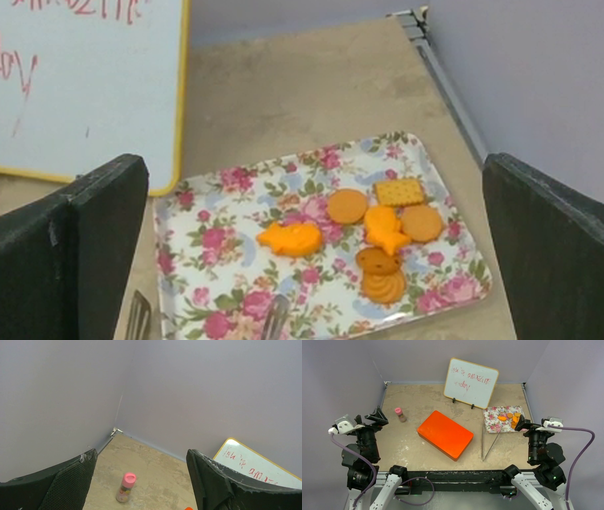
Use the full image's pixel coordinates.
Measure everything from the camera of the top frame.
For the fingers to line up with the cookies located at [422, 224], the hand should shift 0.102 m to the right.
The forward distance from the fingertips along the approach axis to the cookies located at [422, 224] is 0.181 m.
